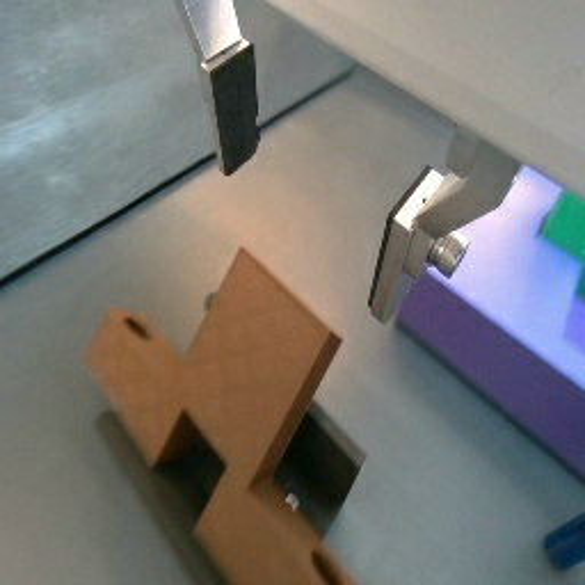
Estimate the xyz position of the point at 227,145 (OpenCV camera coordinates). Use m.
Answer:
(-0.026, -0.049, 0.158)

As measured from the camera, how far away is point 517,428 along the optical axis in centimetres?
25.9

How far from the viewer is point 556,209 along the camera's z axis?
27.5cm

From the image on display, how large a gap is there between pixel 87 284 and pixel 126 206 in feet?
0.246

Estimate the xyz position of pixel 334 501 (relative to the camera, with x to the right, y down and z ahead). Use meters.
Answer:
(0.029, 0.094, 0.213)

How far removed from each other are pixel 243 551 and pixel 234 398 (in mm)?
53

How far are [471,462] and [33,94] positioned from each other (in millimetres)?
397

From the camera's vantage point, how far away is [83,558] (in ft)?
0.623

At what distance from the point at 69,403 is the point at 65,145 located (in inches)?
6.65

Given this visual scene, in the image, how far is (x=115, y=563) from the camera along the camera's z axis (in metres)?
0.191

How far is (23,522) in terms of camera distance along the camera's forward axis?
19.6 cm

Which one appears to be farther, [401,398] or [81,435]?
[401,398]

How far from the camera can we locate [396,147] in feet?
1.467

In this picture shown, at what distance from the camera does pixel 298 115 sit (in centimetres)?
46.1

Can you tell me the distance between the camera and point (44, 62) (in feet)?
0.968

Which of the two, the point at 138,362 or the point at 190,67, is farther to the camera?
the point at 190,67

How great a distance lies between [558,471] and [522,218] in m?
0.153

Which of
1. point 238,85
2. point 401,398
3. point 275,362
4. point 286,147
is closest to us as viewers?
point 238,85

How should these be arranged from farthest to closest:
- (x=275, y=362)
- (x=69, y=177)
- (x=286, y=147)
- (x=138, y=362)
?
(x=286, y=147) → (x=69, y=177) → (x=138, y=362) → (x=275, y=362)

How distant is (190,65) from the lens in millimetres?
373

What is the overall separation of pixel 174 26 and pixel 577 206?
38.2 cm

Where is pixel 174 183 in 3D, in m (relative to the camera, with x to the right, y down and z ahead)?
(-0.113, -0.082, 0.361)

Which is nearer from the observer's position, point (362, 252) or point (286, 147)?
point (362, 252)
